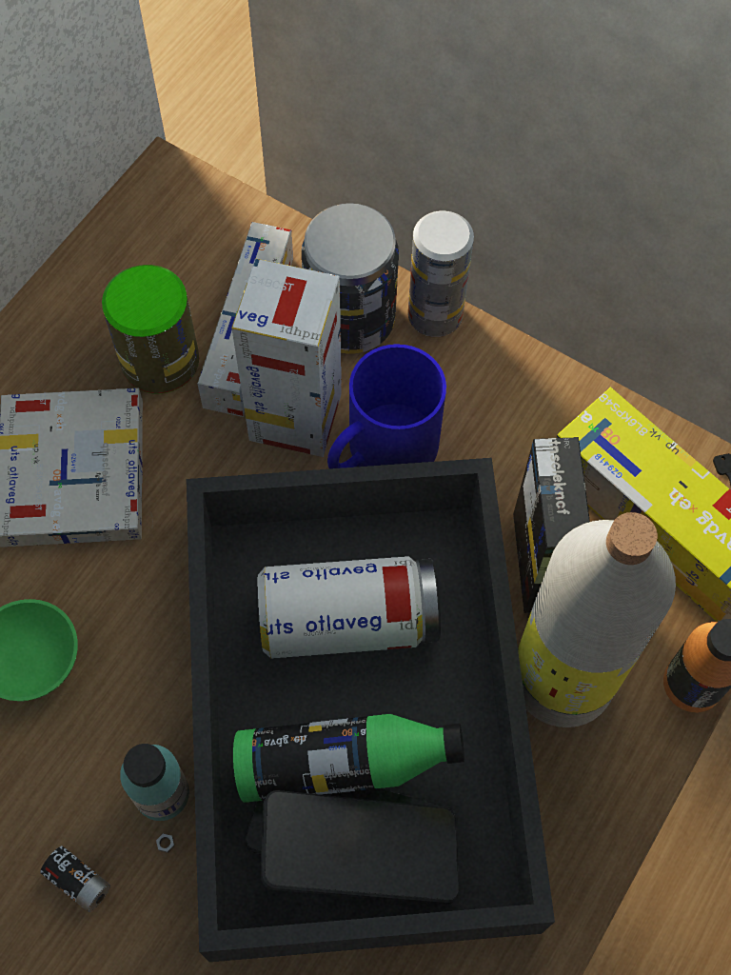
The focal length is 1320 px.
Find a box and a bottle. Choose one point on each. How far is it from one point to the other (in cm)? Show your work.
Box: pixel (547, 508), depth ~ 102.7 cm
Bottle: pixel (340, 755), depth ~ 101.7 cm
Offset across the image ~ 24.8 cm
Depth offset = 102.7 - 101.7 = 1.0 cm
Total distance = sqrt(offset across the image**2 + depth offset**2) = sqrt(24.8**2 + 1.0**2) = 24.8 cm
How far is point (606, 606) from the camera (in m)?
0.88
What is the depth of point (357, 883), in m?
1.00
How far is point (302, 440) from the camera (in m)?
1.19
